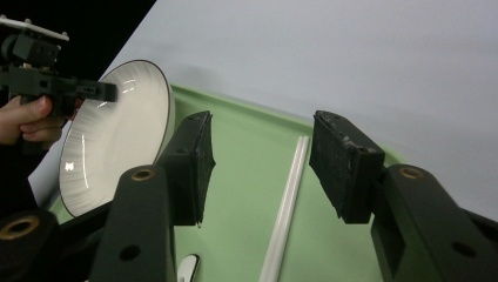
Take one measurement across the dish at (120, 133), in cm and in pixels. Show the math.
Physical span ~ 18.2 cm
Edge pixels: (60, 188), (166, 82)
Span in pixels = sqrt((166 - 60)**2 + (188 - 82)**2) = 150 px
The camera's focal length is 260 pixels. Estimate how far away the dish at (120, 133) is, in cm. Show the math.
Distance = focal length * physical span / span in pixels = 260 * 18.2 / 150 = 31.5 cm
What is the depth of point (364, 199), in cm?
8.2
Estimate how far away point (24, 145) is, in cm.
32.8
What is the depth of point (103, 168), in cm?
31.3
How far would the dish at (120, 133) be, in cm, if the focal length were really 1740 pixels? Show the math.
Distance = focal length * physical span / span in pixels = 1740 * 18.2 / 150 = 211.1 cm
